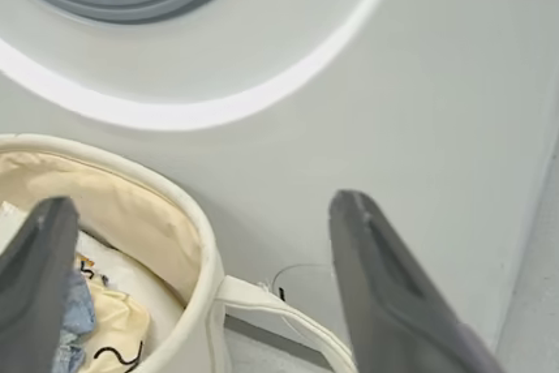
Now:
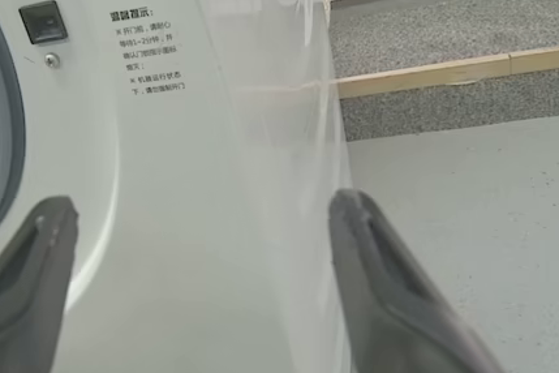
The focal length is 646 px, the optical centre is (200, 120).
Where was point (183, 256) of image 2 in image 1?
[441, 70]
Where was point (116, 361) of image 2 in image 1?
[305, 173]
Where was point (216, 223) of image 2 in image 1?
[505, 39]
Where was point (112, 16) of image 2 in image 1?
out of view
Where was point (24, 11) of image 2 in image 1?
out of view
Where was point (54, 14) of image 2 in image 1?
out of view
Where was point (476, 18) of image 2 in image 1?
out of view
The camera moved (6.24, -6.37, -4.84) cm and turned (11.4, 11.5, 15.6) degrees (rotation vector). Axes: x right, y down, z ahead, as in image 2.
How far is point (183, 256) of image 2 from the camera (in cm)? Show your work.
In image 1: (441, 70)
Lens distortion: small
Without the rotation = (441, 70) rotated by (-11.4, -11.5, -15.6) degrees = (298, 154)
Parallax in x = 298 - 183 = 115 px
Pixels from centre = 298 - 200 = 98 px
Depth = (focal length * move right - pixels from centre * move ahead) / parallax = (646 * 6.24 - 98 * (-4.84)) / 115 = (4031.04 - (-474.32)) / 115 = 4505.36 / 115 = 39.2 cm
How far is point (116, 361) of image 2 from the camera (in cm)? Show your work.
In image 1: (305, 173)
Lens distortion: small
Without the rotation = (305, 173) rotated by (-11.4, -11.5, -15.6) degrees = (205, 290)
Parallax in x = 205 - 116 = 89 px
Pixels from centre = 205 - 200 = 5 px
Depth = (focal length * move right - pixels from centre * move ahead) / parallax = (646 * 6.24 - 5 * (-4.84)) / 89 = (4031.04 - (-24.2)) / 89 = 4055.24 / 89 = 45.6 cm
